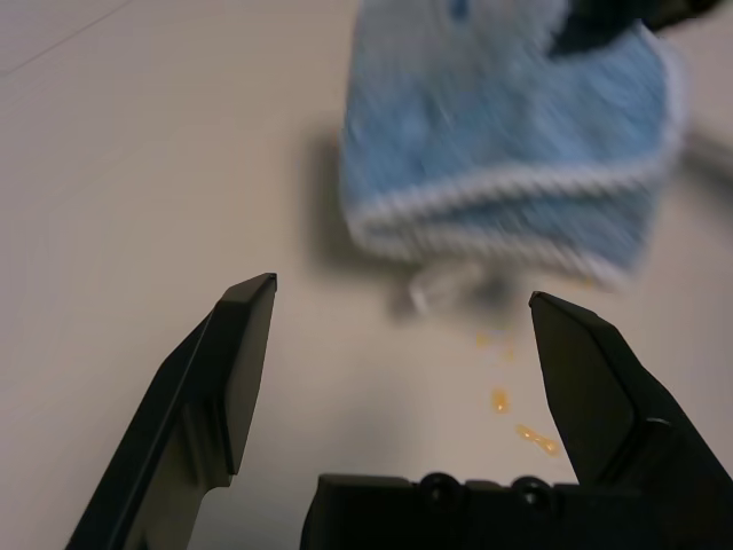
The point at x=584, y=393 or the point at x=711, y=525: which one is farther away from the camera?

The point at x=584, y=393 is deeper.

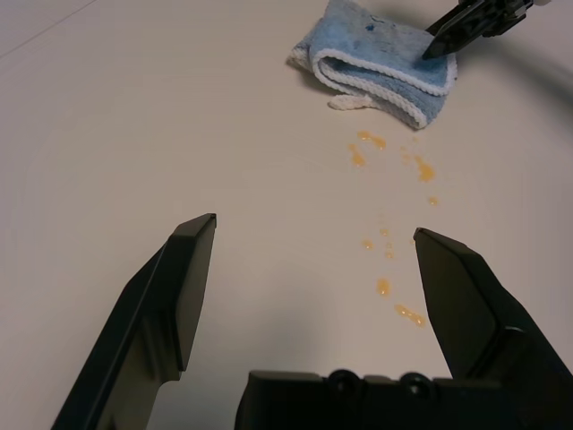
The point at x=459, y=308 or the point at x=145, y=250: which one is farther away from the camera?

The point at x=145, y=250 is deeper.

